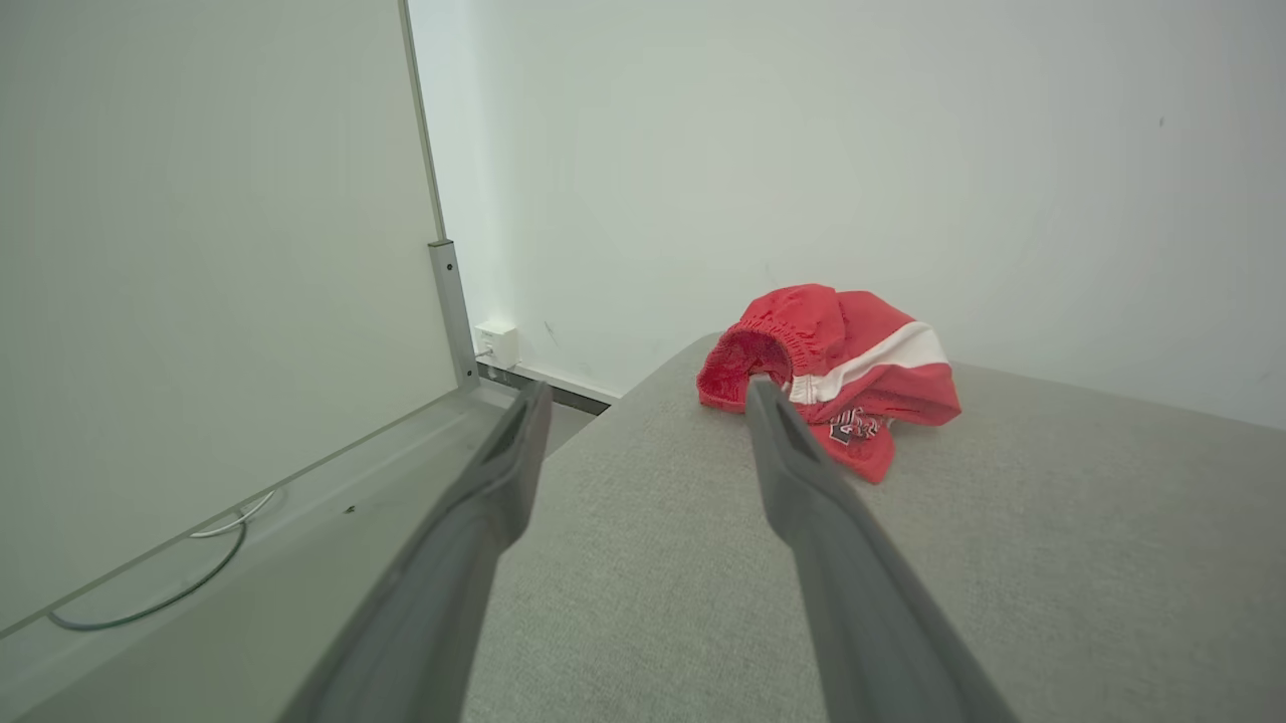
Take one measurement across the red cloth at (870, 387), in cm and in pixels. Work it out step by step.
Actual size ≈ 16.7 cm
Opposite edges: (735, 324), (945, 422)
Size in pixels = √((945 - 735)² + (422 - 324)²) = 232 px
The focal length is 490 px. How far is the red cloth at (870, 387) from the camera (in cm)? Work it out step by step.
Distance = focal length × actual size / size in pixels = 490 × 16.7 / 232 = 35.3 cm
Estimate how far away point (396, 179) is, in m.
0.806
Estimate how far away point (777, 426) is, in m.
0.092
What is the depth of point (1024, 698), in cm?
20.6
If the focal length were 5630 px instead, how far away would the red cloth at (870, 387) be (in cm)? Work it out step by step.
Distance = focal length × actual size / size in pixels = 5630 × 16.7 / 232 = 405.3 cm
